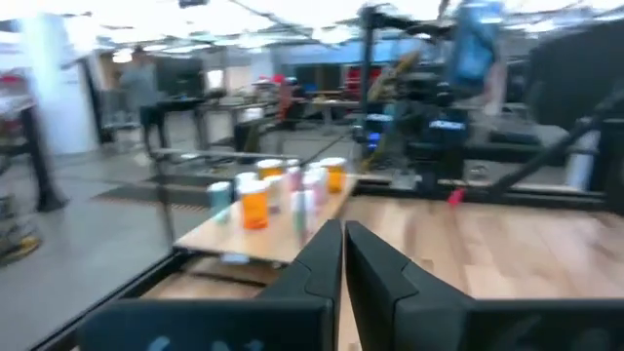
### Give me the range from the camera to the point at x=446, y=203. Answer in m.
0.54 meters

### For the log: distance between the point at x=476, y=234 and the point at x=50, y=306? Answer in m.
1.95 meters

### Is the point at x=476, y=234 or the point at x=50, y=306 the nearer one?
the point at x=476, y=234

